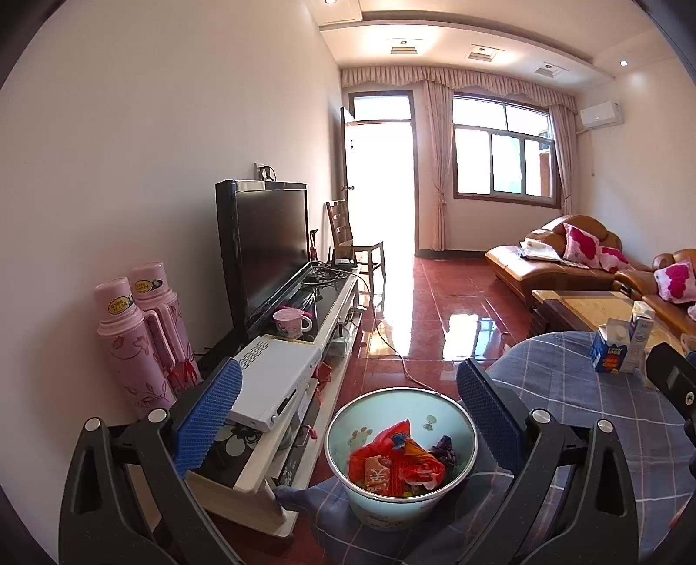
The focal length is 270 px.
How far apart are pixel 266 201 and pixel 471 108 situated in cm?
358.4

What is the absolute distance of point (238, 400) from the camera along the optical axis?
0.548 metres

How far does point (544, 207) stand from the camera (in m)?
3.107

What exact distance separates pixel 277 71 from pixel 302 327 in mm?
1466

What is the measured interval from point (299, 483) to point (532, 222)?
4.115 m

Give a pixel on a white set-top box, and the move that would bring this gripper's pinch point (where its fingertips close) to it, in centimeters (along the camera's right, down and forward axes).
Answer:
[278,373], offset (-18.0, 19.3, 52.4)

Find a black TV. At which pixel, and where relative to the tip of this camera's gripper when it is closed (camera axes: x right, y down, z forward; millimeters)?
[269,256], offset (-290, -143, 836)

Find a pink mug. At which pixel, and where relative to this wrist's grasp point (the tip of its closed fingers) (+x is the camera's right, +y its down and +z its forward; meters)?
(289, 324), offset (-0.199, 0.094, 0.759)

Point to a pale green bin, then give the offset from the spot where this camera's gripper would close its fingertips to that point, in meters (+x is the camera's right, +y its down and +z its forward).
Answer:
(465, 428), offset (0.179, 0.183, 0.211)

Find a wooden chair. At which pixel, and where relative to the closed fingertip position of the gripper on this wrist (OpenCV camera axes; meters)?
[352,247], offset (0.040, -0.385, 2.339)

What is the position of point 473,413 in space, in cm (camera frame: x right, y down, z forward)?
(4.9, 5.1, 8.9)

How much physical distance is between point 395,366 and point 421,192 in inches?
105.10

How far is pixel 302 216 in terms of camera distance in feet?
4.367

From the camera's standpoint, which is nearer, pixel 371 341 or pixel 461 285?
pixel 371 341

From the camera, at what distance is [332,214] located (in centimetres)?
248.0

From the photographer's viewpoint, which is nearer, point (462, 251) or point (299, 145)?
point (299, 145)

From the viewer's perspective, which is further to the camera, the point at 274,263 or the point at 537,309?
the point at 537,309

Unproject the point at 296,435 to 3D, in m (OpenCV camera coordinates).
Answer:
(-0.158, 0.456, 0.716)

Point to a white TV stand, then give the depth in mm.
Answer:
(278, 473), 557 mm

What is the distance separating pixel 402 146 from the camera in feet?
10.681

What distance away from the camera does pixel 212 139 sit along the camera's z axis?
2.567ft

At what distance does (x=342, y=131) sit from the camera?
2.594 m

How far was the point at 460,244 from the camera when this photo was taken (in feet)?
11.542
